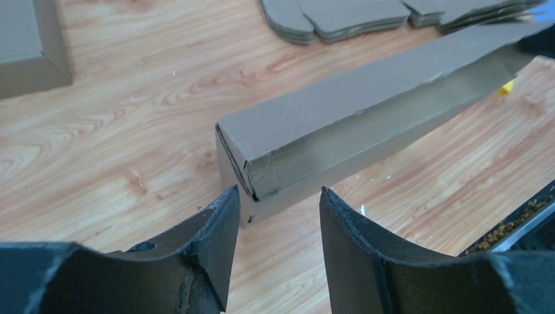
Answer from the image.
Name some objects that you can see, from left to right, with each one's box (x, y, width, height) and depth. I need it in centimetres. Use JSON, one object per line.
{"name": "flattened gray cardboard", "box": [0, 0, 72, 99], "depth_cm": 30.3}
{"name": "yellow object", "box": [497, 80, 17, 16], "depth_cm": 46.9}

